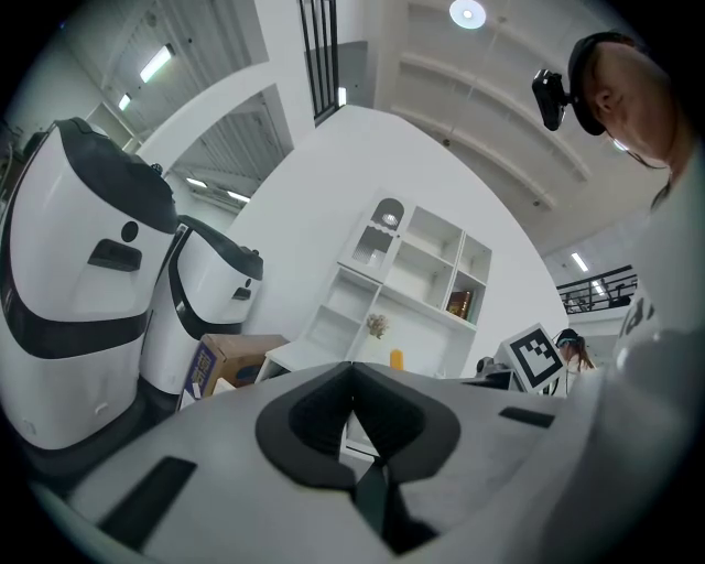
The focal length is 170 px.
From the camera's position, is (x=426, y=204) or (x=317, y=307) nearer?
(x=317, y=307)

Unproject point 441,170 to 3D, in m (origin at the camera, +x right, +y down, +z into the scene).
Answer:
(0.975, -1.243, 1.485)

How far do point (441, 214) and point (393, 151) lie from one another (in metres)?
0.91

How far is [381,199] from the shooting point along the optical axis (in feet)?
3.54

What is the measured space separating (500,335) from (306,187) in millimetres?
2208

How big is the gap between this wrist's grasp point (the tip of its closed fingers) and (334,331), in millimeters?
1062

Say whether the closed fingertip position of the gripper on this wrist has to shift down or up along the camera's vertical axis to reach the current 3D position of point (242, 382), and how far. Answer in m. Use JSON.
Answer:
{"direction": "down", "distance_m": 0.382}

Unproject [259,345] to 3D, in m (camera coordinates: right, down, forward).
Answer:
(-0.454, 0.304, 0.733)

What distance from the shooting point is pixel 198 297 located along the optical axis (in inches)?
23.11

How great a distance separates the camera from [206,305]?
24.13 inches

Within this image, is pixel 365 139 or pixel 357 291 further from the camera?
pixel 365 139

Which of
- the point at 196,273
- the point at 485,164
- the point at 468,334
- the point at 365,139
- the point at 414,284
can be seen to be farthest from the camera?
the point at 485,164

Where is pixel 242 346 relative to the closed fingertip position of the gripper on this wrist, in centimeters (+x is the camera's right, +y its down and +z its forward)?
(-47.7, 21.7, 51.0)

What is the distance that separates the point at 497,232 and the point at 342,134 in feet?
6.72

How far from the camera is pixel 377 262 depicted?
988 millimetres

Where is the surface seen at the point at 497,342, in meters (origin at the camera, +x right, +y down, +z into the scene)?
(1.269, 0.509, 1.137)

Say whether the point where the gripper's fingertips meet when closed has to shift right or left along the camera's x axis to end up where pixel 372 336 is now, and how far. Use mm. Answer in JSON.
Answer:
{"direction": "right", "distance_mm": 126}

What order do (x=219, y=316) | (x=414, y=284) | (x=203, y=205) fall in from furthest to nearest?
(x=203, y=205) → (x=414, y=284) → (x=219, y=316)

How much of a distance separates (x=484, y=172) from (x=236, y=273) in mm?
5631

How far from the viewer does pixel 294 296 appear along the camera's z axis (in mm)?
1179

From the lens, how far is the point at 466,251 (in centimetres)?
122.1

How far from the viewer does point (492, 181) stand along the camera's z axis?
3.21 meters

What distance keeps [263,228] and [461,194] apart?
6.378 feet

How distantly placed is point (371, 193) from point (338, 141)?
35.14 inches

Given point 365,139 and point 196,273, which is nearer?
point 196,273

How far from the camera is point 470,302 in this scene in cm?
103.0

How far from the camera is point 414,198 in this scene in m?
1.38
